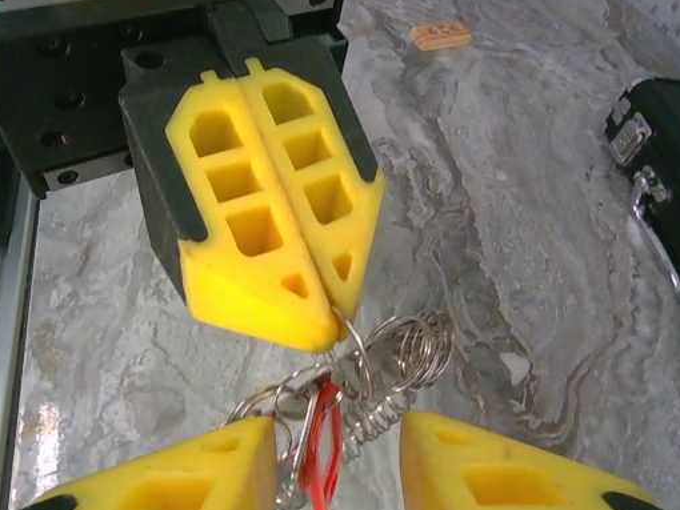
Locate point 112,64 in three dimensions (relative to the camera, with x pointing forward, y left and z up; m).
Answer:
(0.121, 0.054, 0.045)

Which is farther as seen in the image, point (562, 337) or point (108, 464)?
point (562, 337)

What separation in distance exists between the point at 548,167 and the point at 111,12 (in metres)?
0.419

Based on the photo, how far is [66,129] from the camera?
13.0 cm

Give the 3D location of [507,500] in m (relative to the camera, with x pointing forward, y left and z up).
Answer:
(0.075, -0.024, -0.035)

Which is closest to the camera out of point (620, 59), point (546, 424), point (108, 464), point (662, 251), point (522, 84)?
point (108, 464)

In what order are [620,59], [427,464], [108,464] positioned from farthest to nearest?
[620,59] → [108,464] → [427,464]

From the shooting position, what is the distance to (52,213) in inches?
14.37

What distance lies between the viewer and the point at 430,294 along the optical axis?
36.1 centimetres

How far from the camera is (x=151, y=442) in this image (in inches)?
11.00

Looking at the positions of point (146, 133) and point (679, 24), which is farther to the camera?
point (679, 24)

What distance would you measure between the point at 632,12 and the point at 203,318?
2.517ft

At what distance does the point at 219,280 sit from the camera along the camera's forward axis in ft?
0.356

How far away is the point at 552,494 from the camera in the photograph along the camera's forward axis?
66mm

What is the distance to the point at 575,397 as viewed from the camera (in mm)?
326

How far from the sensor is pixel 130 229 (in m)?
0.364

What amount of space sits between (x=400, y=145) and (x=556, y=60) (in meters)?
0.255

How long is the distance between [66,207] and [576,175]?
417mm

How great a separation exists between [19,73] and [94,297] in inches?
9.56

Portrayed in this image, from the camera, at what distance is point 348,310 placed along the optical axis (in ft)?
0.379

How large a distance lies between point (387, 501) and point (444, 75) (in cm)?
41.2

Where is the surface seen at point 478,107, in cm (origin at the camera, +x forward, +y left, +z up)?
(50.4, -13.4, 14.4)

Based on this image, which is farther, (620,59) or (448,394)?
(620,59)
